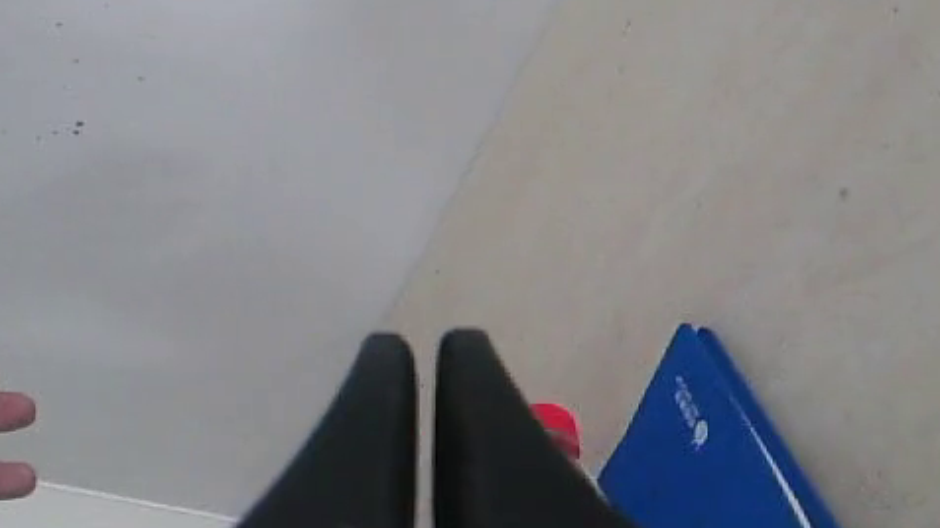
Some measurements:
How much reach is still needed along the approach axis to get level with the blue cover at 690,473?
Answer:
Estimated 217 mm.
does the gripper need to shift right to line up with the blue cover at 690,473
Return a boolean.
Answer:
True
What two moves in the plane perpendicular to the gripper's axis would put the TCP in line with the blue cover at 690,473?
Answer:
It's 110 mm to the right and 189 mm down.
